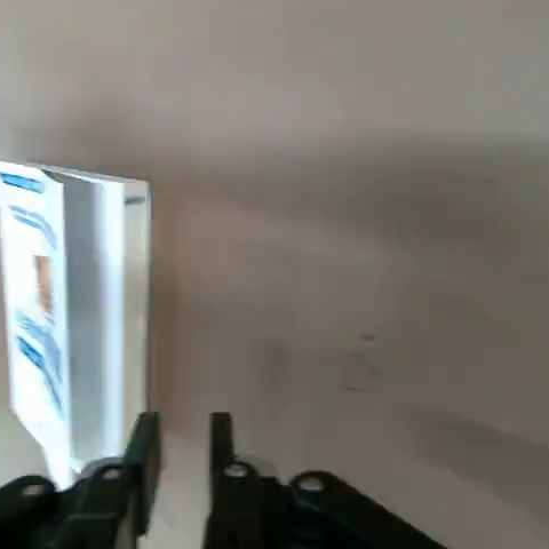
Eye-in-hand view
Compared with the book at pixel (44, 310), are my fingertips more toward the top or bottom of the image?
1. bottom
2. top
1.
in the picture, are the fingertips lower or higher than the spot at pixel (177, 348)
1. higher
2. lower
2.
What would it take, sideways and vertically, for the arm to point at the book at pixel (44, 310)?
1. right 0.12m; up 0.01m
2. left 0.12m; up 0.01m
2.
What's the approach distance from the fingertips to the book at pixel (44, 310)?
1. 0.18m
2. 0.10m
1.
